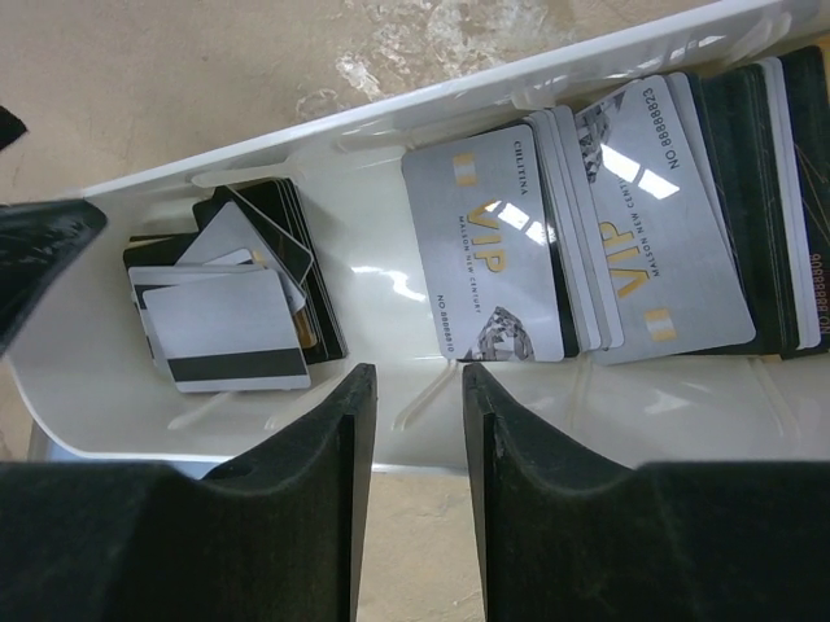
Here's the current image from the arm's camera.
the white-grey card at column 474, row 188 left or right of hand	right
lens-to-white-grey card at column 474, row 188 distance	7.4 inches
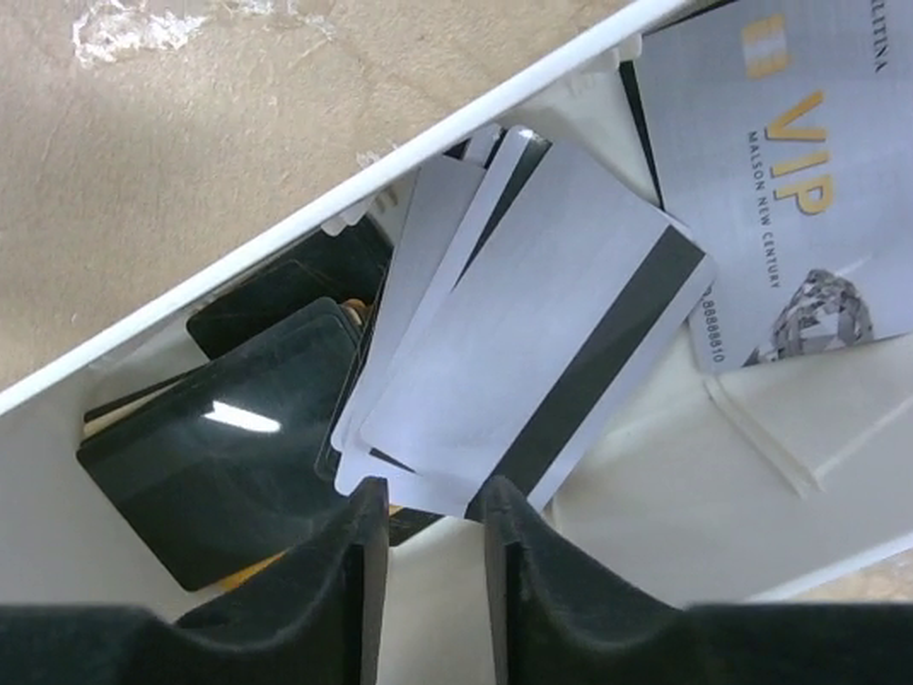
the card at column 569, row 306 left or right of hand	right
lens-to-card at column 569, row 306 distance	6.5 inches
